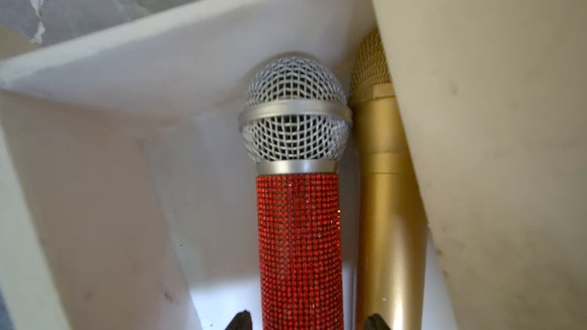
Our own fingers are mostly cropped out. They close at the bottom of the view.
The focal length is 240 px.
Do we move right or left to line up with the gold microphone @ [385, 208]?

Right

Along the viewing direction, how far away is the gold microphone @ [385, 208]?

0.106 m

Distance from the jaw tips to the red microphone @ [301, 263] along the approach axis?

0.008 m

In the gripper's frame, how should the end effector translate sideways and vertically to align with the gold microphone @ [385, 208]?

Right 0.036 m, up 0.035 m

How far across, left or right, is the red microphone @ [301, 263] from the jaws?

Left 0.001 m

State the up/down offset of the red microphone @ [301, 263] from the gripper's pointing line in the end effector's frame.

Up 0.024 m

